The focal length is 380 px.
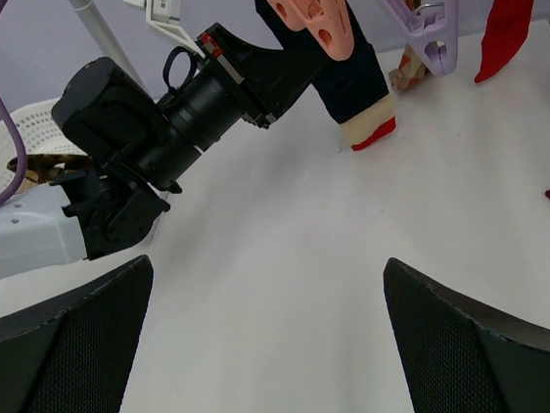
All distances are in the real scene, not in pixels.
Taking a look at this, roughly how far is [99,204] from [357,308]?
27.3 centimetres

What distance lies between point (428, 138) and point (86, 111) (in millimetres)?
400

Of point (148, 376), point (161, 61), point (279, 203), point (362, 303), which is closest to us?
point (362, 303)

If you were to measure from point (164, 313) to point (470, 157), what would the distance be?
42.0cm

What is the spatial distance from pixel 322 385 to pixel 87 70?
1.151 feet

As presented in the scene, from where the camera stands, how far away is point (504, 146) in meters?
0.455

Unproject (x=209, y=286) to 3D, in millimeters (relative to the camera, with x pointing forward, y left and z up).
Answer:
(474, 81, -99)

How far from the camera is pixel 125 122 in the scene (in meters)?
0.310

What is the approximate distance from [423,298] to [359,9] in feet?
1.998

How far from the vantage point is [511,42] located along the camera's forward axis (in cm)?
46.6

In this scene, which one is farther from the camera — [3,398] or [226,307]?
[226,307]

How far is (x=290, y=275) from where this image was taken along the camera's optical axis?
44.8 centimetres

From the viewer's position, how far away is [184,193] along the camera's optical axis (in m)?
0.581

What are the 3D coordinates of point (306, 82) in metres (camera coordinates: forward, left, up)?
(0.379, -0.031, 0.121)

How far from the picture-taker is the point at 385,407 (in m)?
0.343

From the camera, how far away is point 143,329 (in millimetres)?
470

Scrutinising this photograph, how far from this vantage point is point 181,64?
639mm

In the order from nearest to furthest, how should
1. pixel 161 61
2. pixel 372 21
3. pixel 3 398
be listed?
pixel 3 398 → pixel 372 21 → pixel 161 61

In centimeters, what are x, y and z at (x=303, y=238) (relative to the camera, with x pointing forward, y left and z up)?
(47.1, -3.5, -3.9)

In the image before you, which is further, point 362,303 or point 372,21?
point 372,21

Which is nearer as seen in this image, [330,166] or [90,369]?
[90,369]

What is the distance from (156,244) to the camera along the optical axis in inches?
21.36

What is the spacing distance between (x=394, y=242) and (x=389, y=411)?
0.174m
